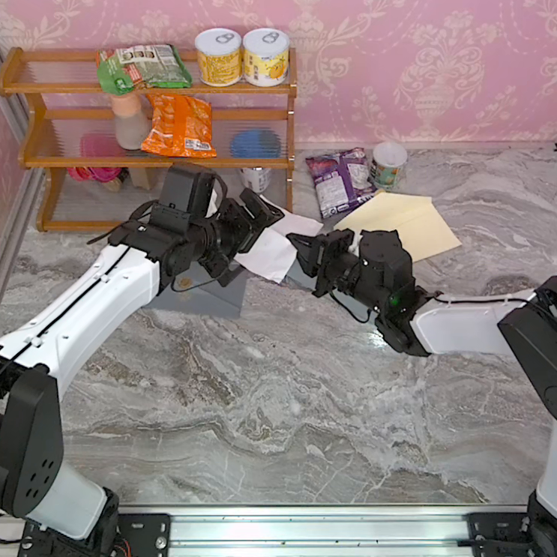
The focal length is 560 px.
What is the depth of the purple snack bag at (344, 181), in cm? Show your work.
Actual span ≈ 12.4 cm
Opposite edges: (315, 188), (373, 174)
Apparent span = √((373 - 315)² + (188 - 174)²) = 60 px
Distance = focal length · actual span / apparent span = 560 · 12.4 / 60 = 115.7 cm
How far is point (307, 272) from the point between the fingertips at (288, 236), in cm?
8.4
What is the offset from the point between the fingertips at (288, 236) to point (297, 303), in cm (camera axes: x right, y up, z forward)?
1.8, -12.5, 8.4
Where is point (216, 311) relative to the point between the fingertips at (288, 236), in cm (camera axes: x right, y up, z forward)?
-12.4, -13.6, 7.0
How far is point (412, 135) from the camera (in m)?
1.251
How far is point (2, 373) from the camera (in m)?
0.468
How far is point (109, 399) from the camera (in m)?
0.885
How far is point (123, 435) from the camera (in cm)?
84.9
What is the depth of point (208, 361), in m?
0.922
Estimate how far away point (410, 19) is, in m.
1.020
